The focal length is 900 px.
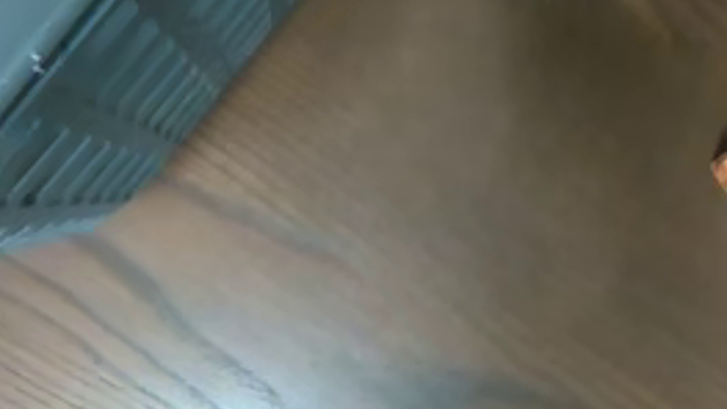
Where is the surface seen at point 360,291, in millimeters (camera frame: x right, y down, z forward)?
(1, 41, 436)

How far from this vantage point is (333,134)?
0.44 m

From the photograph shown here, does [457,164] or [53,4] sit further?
[457,164]

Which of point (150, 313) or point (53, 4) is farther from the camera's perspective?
point (150, 313)

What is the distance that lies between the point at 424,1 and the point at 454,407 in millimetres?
198

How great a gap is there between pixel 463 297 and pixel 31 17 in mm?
301

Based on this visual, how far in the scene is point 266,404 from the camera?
43.5 cm

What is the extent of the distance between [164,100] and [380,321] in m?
0.16

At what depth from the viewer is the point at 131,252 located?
0.44 m

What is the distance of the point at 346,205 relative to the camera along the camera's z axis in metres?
0.44

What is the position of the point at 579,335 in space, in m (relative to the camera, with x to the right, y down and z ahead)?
(0.105, 0.064, 0.429)

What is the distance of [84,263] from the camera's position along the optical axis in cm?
44.3

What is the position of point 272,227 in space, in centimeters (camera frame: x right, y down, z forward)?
(-4.0, 1.0, 44.0)

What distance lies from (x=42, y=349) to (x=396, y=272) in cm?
16.1

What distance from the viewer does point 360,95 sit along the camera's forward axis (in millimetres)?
442

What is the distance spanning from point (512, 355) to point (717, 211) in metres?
0.12

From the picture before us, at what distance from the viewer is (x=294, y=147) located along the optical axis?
0.44 metres

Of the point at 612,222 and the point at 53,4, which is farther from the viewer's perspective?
the point at 612,222

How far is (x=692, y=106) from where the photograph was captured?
43.4 cm

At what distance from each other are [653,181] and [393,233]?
131 millimetres

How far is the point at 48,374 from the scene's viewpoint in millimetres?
441
